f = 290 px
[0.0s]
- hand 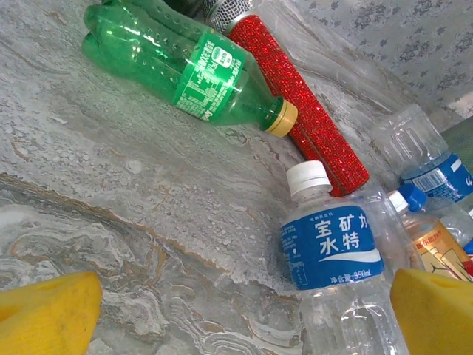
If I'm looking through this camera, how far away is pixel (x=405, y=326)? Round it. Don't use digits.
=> Eight centimetres
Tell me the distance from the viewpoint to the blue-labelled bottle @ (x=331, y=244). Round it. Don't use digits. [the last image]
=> Eighteen centimetres
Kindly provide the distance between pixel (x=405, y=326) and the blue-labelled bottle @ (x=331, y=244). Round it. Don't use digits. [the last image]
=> Ten centimetres
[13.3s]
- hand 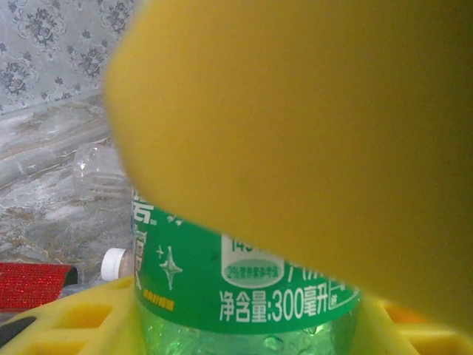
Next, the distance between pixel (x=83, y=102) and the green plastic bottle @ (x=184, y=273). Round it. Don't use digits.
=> Forty-nine centimetres
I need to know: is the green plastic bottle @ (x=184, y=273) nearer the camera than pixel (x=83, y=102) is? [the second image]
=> Yep
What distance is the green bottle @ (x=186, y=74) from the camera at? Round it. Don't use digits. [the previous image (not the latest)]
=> Nineteen centimetres
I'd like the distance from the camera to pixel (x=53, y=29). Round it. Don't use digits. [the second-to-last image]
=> Twenty centimetres
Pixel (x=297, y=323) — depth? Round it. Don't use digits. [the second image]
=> Six centimetres
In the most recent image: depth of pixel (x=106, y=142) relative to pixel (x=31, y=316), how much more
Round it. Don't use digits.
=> Thirty-five centimetres
